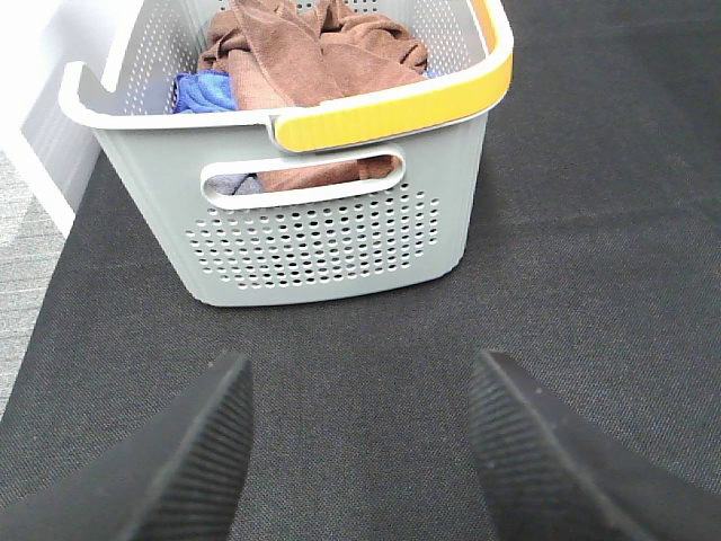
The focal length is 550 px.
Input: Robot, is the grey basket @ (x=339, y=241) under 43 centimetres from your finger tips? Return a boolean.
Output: True
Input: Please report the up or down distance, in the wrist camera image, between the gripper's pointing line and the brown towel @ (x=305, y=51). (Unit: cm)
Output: About 5.8 centimetres up.
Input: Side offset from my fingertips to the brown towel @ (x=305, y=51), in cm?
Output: My estimate is 4.2 centimetres left.
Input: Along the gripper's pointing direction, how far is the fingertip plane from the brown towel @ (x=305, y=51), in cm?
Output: Estimated 43.7 centimetres.
